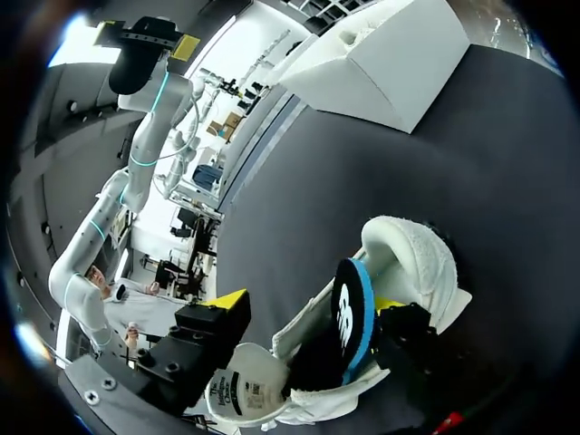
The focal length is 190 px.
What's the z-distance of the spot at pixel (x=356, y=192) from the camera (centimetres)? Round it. About 26 centimetres.
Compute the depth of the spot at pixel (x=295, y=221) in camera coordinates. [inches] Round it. Maybe 14 inches.
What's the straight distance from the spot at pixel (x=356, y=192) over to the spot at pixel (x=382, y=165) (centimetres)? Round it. Somewhere around 6 centimetres.
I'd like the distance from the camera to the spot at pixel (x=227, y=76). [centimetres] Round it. It's roughly 295 centimetres from the lens.
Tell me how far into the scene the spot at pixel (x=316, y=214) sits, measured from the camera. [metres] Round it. It's roughly 0.32 metres from the lens.
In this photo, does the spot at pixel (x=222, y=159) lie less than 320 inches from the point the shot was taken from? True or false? True.
